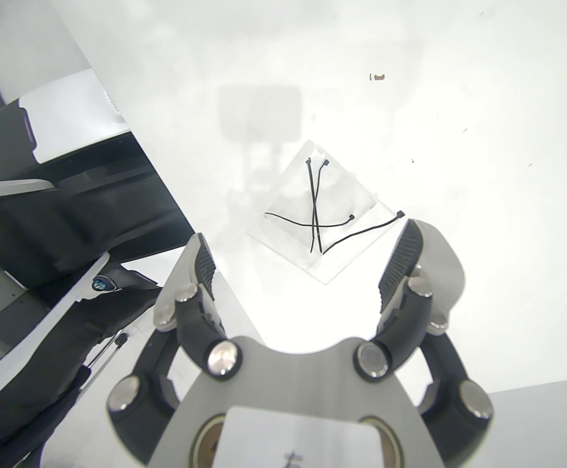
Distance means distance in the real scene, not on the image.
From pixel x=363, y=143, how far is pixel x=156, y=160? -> The 3D distance between pixel x=363, y=143 and pixel x=156, y=160 comes to 7.6 inches.
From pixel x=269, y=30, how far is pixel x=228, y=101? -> The 3D distance between pixel x=269, y=30 and pixel x=228, y=101 comes to 2.3 inches.
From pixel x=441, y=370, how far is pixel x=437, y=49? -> The 3D distance between pixel x=441, y=370 and pixel x=437, y=49 comes to 8.2 inches.
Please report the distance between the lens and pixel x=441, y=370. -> The image puts pixel x=441, y=370 at a depth of 2.7 inches.
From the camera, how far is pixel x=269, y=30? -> The range from the camera to pixel x=269, y=30 is 5.8 inches.
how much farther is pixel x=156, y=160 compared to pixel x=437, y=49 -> Depth-wise, pixel x=156, y=160 exceeds pixel x=437, y=49 by 1.3 inches.
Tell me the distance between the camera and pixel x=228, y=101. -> From the lens, pixel x=228, y=101 is about 6.5 inches away.
